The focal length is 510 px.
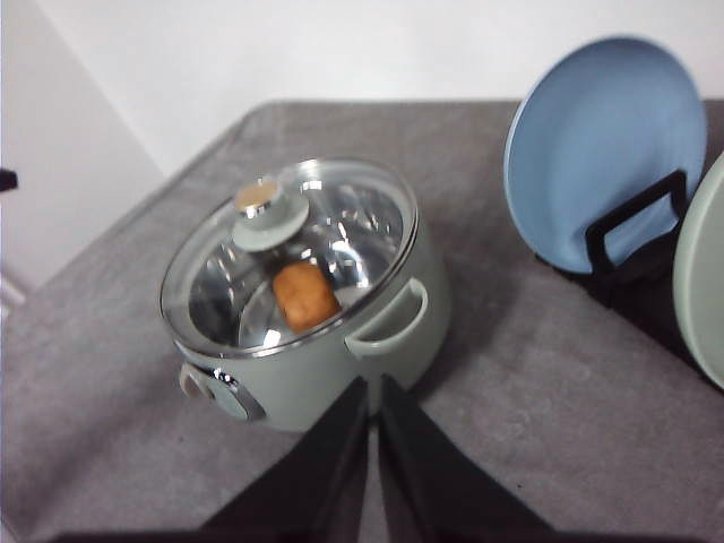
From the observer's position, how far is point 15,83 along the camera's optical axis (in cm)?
125.2

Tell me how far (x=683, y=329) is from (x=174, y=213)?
2.513ft

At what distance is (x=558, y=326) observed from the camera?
46.2cm

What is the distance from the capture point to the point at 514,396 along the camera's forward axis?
428 mm

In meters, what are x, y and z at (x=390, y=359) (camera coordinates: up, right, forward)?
(-0.069, 0.014, 0.395)

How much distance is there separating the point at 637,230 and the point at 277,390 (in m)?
0.35

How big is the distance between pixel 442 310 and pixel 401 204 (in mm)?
101

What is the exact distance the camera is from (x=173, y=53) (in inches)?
45.18

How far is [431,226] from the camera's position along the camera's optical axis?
0.61m

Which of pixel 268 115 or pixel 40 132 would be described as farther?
pixel 40 132

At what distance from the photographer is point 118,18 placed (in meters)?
1.16

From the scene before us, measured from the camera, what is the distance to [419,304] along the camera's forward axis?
39.6cm

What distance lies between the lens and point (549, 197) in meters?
0.45

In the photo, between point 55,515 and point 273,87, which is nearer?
point 55,515

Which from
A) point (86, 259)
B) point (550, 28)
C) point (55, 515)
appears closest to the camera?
point (55, 515)

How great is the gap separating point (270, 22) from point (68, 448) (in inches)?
29.55

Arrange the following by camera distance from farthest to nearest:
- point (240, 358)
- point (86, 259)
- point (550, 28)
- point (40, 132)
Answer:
point (40, 132)
point (86, 259)
point (550, 28)
point (240, 358)

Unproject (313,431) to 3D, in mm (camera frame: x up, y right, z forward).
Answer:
(-28, -10, 87)

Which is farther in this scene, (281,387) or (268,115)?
(268,115)

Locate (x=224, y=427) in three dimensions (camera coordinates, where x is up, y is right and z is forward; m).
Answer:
(-0.155, -0.146, 0.507)

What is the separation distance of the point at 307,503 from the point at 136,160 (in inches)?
65.63

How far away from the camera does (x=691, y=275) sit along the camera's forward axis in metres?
0.30

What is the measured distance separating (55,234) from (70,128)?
29.2cm
